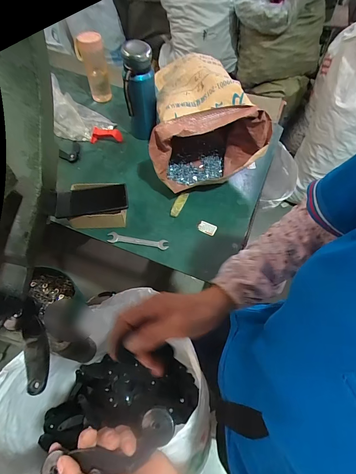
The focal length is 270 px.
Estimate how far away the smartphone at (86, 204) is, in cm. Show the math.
Edges: (54, 207), (127, 196)
True span across the line of sight ≈ 15.6 cm
Span in pixels = sqrt((127 - 54)^2 + (207 - 196)^2) = 74 px
Depth = focal length * true span / span in pixels = 270 * 15.6 / 74 = 56.9 cm
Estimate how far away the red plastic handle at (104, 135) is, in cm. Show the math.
Edges: (90, 138), (123, 138)
True span across the line of sight ≈ 8.8 cm
Span in pixels = 123 - 90 = 33 px
Depth = focal length * true span / span in pixels = 270 * 8.8 / 33 = 72.0 cm
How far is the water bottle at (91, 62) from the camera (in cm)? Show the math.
Edges: (86, 32), (103, 103)
True span across the line of sight ≈ 19.9 cm
Span in pixels = sqrt((103 - 86)^2 + (103 - 32)^2) = 73 px
Depth = focal length * true span / span in pixels = 270 * 19.9 / 73 = 73.6 cm
